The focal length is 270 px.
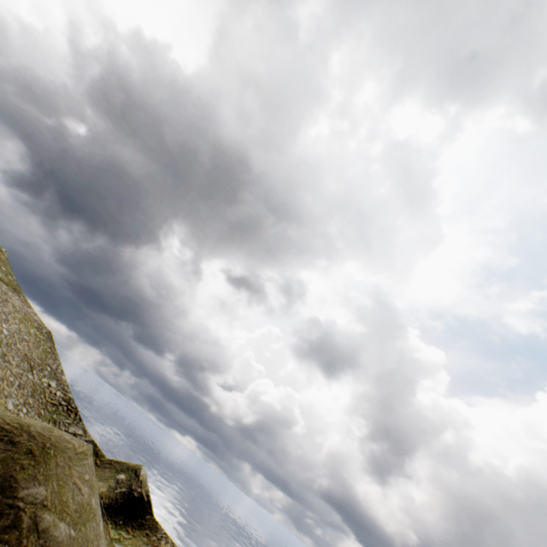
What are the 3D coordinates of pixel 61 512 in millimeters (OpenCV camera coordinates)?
(-11193, 12590, 14414)

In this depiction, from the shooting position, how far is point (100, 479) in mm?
31047

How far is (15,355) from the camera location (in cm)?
3578

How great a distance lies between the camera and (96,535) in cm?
1620

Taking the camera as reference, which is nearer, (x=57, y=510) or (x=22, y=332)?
(x=57, y=510)

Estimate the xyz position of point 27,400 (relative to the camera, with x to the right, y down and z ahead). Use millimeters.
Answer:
(-30435, 15720, 33875)

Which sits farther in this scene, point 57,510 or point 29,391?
point 29,391

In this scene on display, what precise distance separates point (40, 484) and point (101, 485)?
2063 centimetres

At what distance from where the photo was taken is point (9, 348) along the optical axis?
35469 mm

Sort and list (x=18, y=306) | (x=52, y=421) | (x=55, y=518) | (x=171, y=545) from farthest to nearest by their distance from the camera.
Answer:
(x=18, y=306)
(x=52, y=421)
(x=171, y=545)
(x=55, y=518)

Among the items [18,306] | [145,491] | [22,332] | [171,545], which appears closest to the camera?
[171,545]

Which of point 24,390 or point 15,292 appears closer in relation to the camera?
point 24,390

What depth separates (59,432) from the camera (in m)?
18.3

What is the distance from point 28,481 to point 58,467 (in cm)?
200

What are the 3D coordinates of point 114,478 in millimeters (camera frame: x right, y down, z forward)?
(-18404, 23634, 31578)

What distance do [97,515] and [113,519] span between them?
15.8 m

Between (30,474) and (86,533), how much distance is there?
15.9ft

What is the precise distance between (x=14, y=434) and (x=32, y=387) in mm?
26853

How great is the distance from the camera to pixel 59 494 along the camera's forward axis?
14945 mm

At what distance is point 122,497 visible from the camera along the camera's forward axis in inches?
1205

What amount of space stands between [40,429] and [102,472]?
68.2 feet

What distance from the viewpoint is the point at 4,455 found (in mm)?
14102

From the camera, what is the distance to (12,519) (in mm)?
12359
